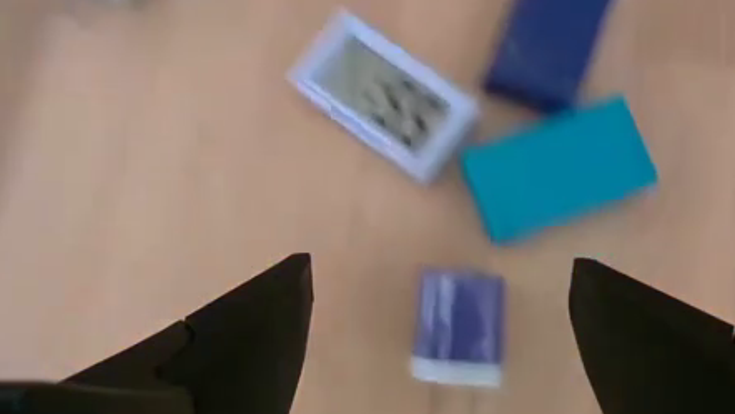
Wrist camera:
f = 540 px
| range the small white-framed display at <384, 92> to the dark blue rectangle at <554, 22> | 6.8 cm. |
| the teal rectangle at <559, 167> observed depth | 18.4 cm. |
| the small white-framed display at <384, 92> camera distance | 20.8 cm. |
